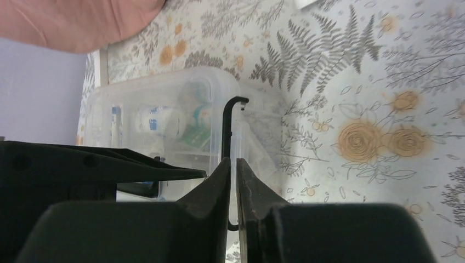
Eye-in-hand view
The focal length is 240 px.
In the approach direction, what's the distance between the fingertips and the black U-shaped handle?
Roughly 3 centimeters
